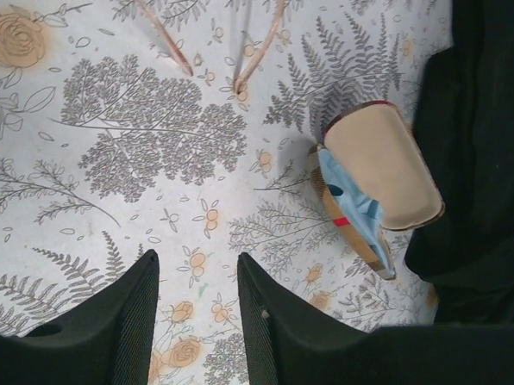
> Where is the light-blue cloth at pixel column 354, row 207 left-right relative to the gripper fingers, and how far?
Right by 0.124 m.
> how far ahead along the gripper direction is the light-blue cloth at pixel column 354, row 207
0.115 m.
